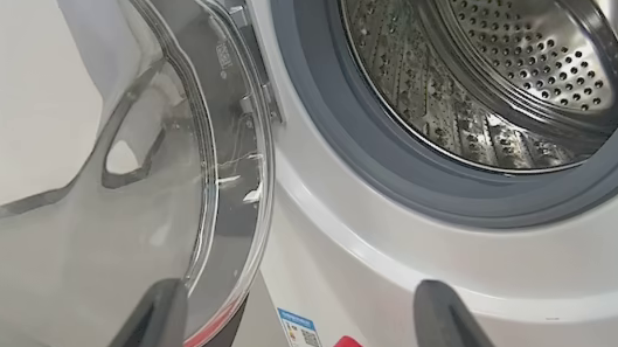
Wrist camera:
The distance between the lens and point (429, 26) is 73 centimeters.
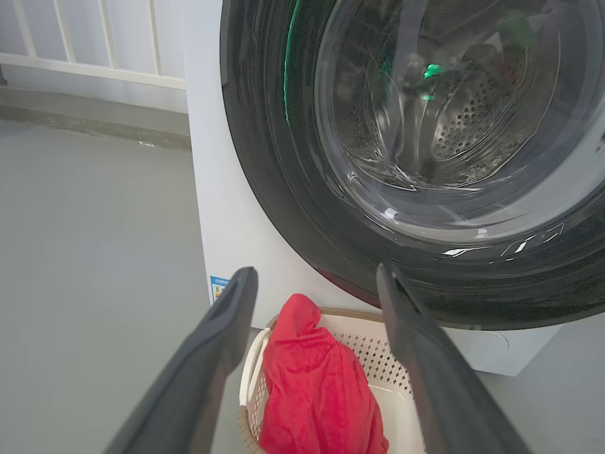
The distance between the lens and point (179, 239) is 77 centimeters.
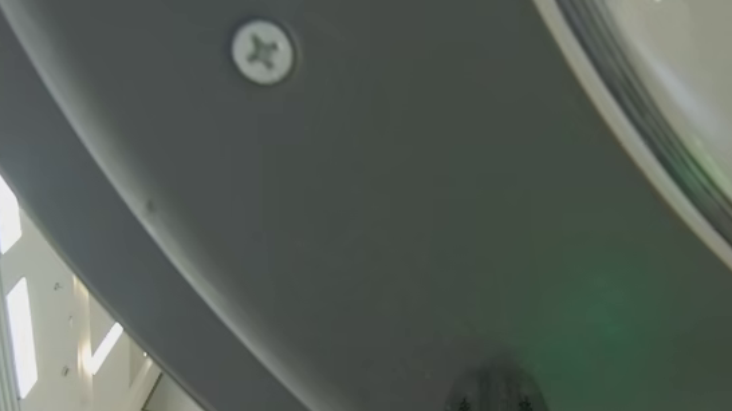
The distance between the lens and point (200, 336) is 10 centimeters.
